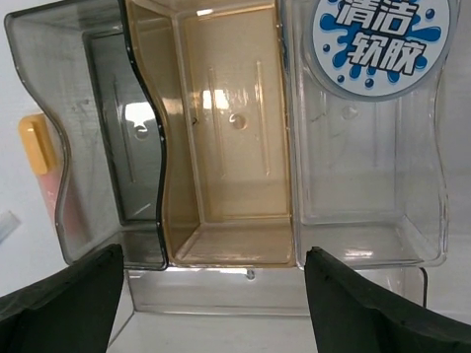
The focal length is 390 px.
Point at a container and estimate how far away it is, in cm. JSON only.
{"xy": [73, 56], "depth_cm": 27.4}
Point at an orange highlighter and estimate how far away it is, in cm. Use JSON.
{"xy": [34, 127], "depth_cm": 29.3}
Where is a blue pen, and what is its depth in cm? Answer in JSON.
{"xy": [3, 227], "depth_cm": 34.8}
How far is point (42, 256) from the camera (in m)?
0.349
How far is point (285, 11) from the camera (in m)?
0.183
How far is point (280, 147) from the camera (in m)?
0.269
